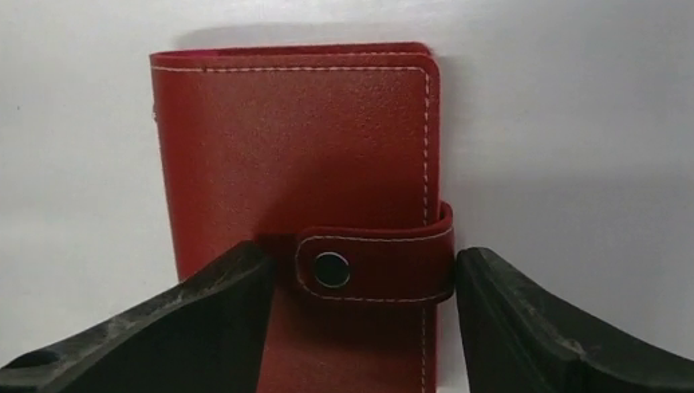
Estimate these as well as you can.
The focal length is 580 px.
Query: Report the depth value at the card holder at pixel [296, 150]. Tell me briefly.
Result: I'd say 138 millimetres.
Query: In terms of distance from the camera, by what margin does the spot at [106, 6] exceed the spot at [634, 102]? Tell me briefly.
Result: By about 27 millimetres.
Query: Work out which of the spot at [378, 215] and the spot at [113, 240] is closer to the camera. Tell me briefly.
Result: Should be the spot at [378, 215].
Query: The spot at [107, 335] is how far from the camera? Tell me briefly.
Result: The depth is 87 millimetres.
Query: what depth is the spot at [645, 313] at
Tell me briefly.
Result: 154 millimetres.
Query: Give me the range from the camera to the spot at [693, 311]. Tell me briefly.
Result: Roughly 150 millimetres from the viewpoint.
